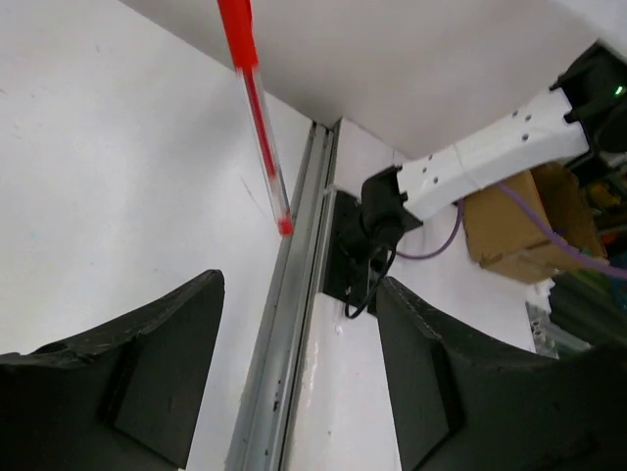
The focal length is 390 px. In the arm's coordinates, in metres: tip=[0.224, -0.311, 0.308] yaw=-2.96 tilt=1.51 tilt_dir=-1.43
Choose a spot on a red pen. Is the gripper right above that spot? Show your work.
Red pen: at (231, 15)
Where the gripper would land: (149, 412)
Error right in the picture: about -0.054 m (measured in the arm's xy plane; from this camera angle, the point appears right of the landing spot)
Error up in the picture: about 0.075 m
Picture right, in the arm's axes = (cos(yaw), sin(yaw)) = (cos(-2.96), sin(-2.96)) = (-0.984, -0.181)
Picture up, in the arm's axes = (-sin(yaw), cos(yaw)) = (0.181, -0.984)
Move = error right * picture right + error up * picture up = -0.054 * (-0.984, -0.181) + 0.075 * (0.181, -0.984) = (0.067, -0.064) m
Goal = tip + move = (0.224, -0.311) + (0.067, -0.064) = (0.291, -0.375) m
Length of the move = sqrt(0.067^2 + (-0.064)^2) = 0.093 m
Lined up (within 0.02 m)? 0.093 >= 0.02, so no
